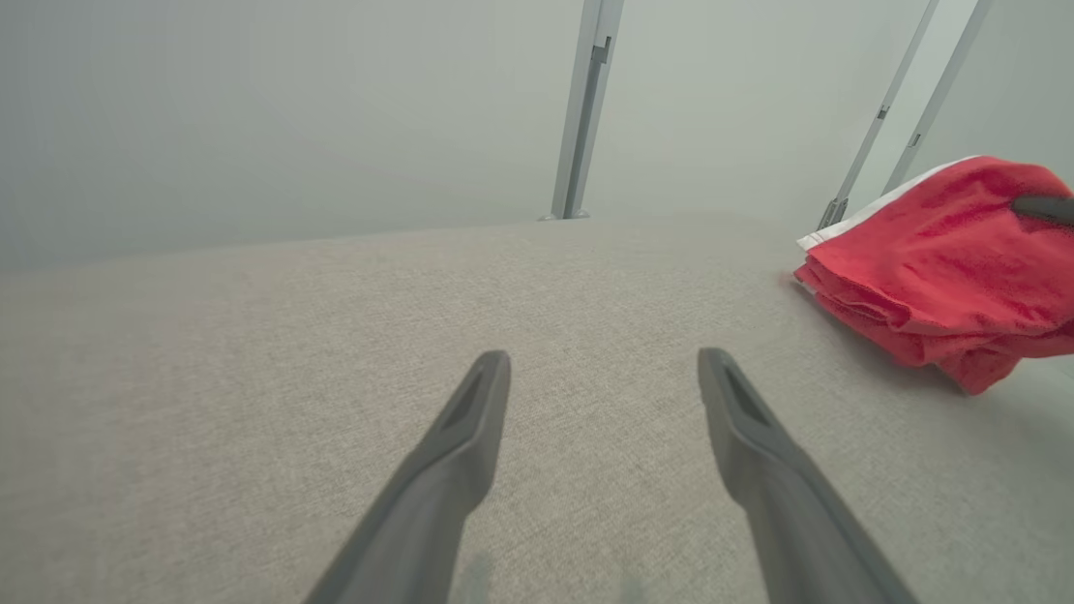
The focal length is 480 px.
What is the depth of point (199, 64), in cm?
40.7
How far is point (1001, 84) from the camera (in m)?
0.98
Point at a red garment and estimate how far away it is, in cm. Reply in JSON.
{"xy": [974, 286], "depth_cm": 27.9}
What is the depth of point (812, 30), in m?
0.88
